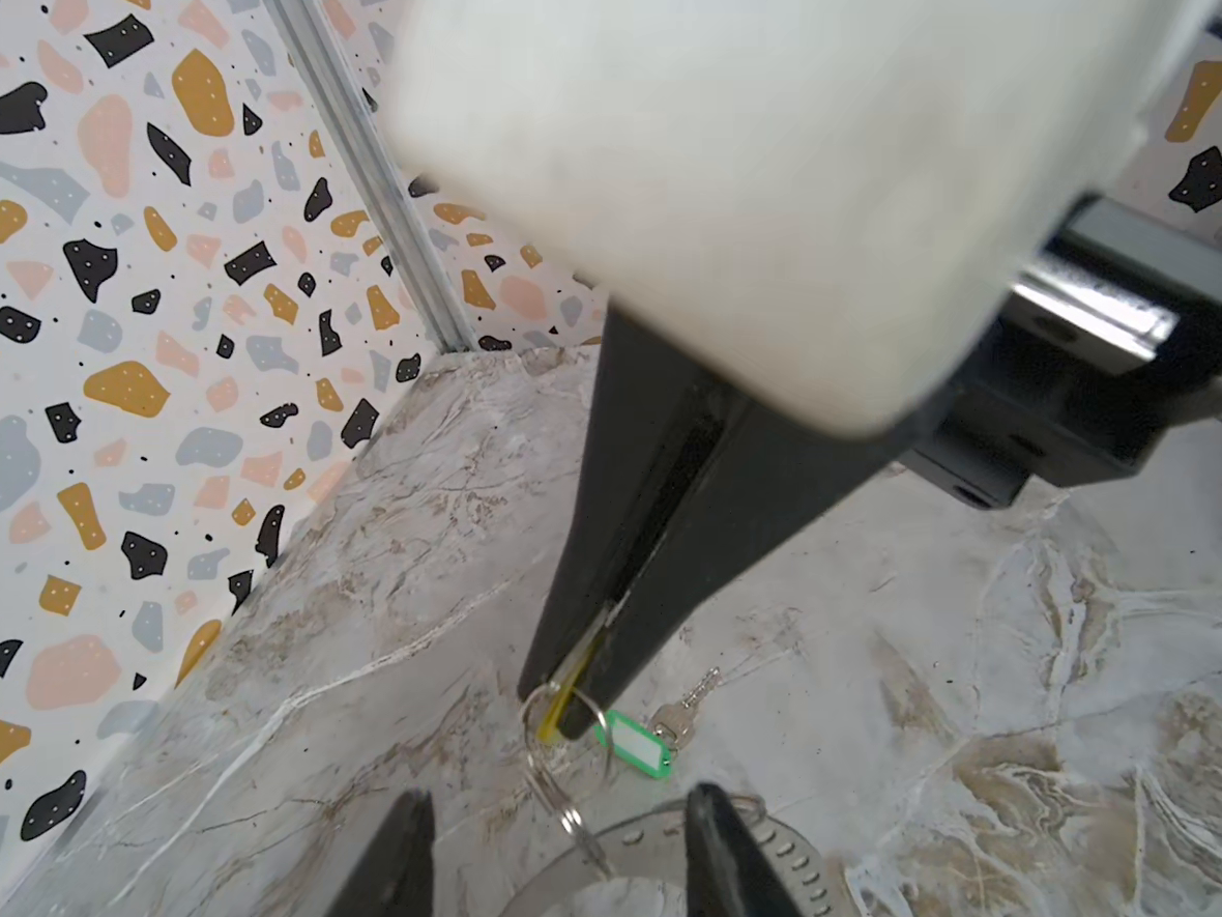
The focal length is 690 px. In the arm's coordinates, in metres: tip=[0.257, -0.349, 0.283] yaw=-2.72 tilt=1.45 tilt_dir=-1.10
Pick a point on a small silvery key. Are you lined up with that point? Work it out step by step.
Small silvery key: pixel (689, 706)
Going straight down, the gripper lands: below the image
Error right in the image ≈ -0.007 m
Error up in the image ≈ 0.198 m
Image right, in the arm's axes = (cos(yaw), sin(yaw)) = (cos(-2.72), sin(-2.72)) = (-0.912, -0.409)
Image up, in the arm's axes = (-sin(yaw), cos(yaw)) = (0.409, -0.912)
Move = error right · image right + error up · image up = -0.007 · (-0.912, -0.409) + 0.198 · (0.409, -0.912) = (0.087, -0.178) m
New position = tip + move = (0.257, -0.349) + (0.087, -0.178) = (0.344, -0.527) m
Length of the move = √(0.087² + (-0.178)²) = 0.198 m
Lined up (within 0.02 m)? 0.198 ≥ 0.02, so no
